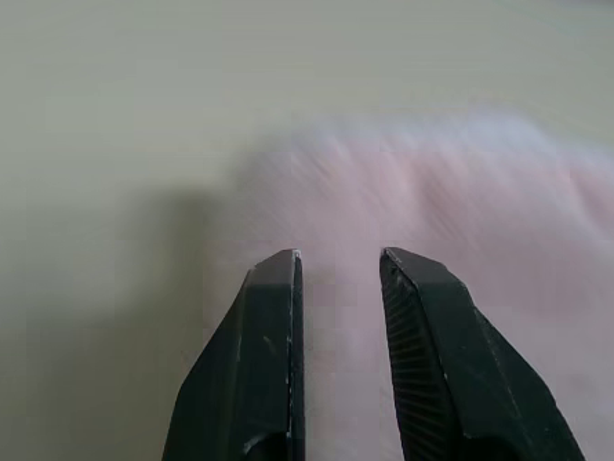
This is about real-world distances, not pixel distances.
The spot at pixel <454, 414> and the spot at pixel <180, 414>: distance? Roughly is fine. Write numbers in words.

three centimetres

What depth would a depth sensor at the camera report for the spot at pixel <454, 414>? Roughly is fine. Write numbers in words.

six centimetres

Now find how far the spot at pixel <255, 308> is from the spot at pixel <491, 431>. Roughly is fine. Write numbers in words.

three centimetres

